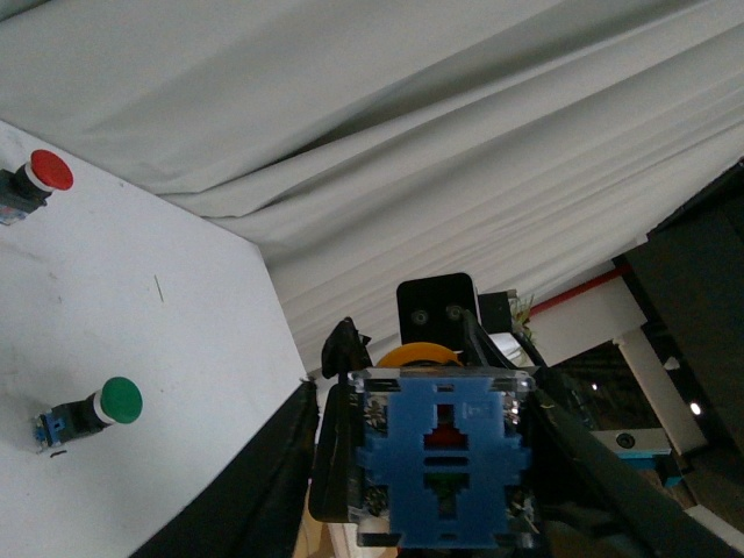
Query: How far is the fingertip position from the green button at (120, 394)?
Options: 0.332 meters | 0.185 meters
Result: 0.332 meters
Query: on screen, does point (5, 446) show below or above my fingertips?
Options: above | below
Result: below
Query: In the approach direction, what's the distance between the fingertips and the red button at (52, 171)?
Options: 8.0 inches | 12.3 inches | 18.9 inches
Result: 12.3 inches
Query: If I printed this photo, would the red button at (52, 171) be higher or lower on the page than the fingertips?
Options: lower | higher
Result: higher
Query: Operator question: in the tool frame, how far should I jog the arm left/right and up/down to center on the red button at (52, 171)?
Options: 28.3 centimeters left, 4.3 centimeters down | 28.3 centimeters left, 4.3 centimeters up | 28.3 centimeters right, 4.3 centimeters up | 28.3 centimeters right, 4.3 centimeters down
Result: 28.3 centimeters left, 4.3 centimeters down
